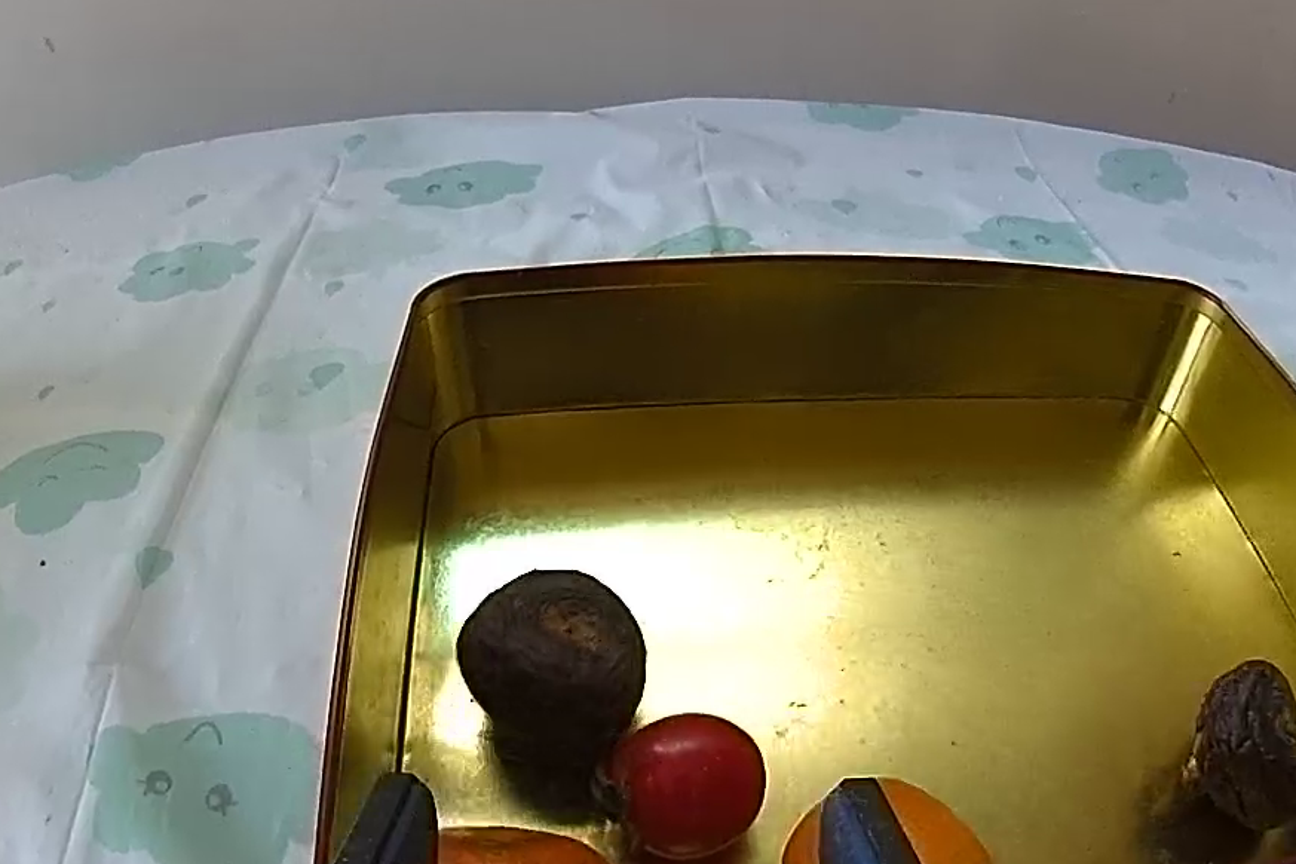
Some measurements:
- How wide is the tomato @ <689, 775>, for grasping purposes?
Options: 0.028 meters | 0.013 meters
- 0.028 meters
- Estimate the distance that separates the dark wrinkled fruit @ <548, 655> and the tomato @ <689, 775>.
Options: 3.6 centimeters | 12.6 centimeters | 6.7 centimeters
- 3.6 centimeters
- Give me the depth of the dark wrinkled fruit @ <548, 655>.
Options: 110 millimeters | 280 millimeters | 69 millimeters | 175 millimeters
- 175 millimeters
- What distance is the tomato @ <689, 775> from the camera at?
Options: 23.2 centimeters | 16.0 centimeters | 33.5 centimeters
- 16.0 centimeters
